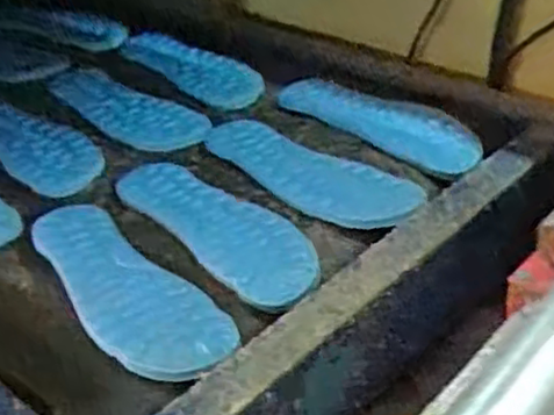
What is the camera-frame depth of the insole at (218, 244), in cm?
71.1
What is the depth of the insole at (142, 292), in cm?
64.9
